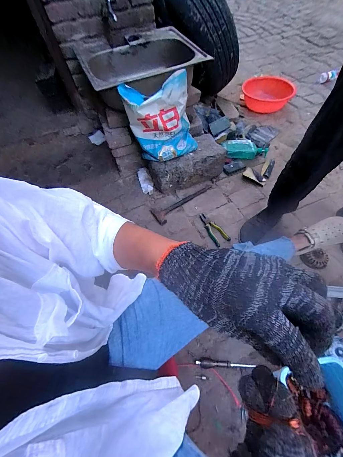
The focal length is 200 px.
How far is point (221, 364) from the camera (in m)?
0.697
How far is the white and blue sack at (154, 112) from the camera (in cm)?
91.0
